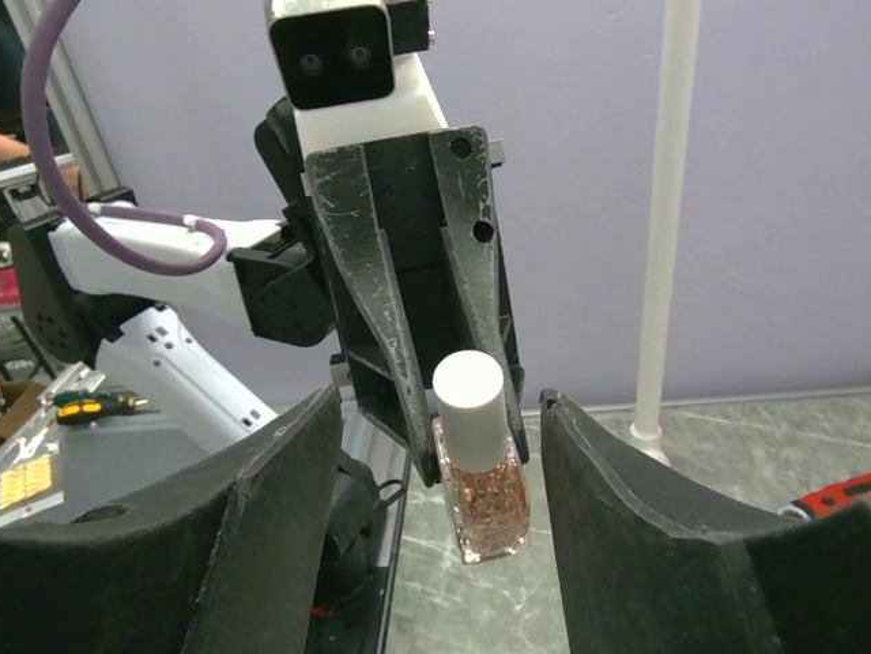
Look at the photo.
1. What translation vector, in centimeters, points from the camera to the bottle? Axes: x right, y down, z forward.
(0.6, 3.7, 14.5)
